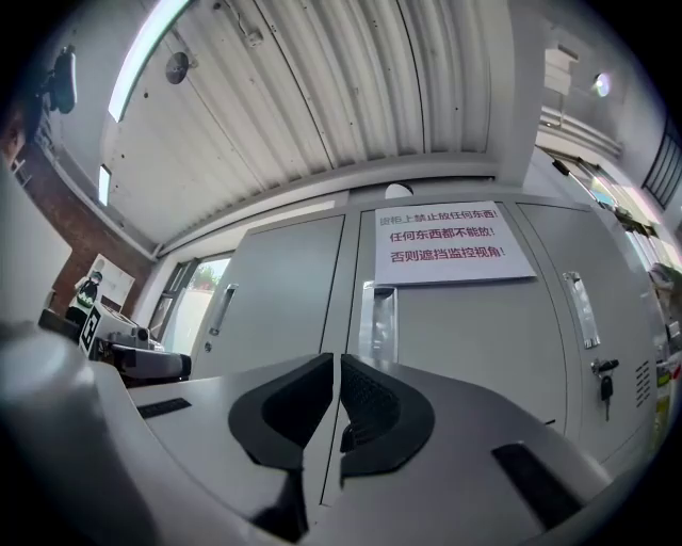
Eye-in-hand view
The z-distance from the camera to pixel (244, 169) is 122.5 centimetres.
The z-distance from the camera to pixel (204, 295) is 169.6 centimetres.
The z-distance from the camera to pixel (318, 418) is 8.2 centimetres.
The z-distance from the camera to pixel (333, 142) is 101.5 centimetres.
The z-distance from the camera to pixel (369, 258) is 22.2 centimetres.
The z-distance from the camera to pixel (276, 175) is 128.8 centimetres.
